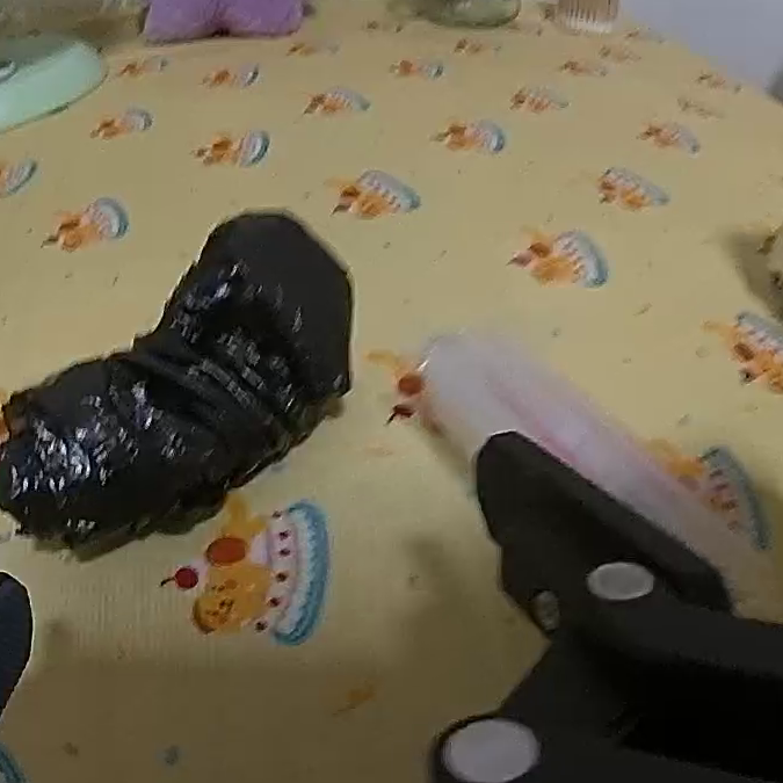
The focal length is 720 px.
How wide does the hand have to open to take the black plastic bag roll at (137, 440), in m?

Close to 0.043 meters.

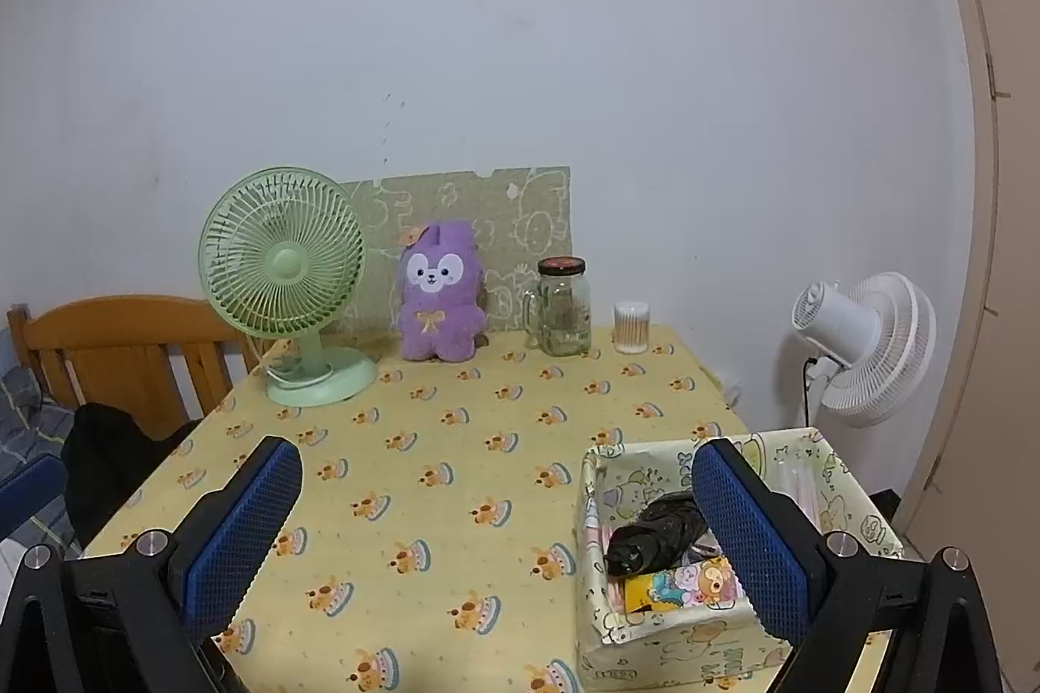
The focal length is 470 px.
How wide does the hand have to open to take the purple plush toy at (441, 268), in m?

Close to 0.120 meters.

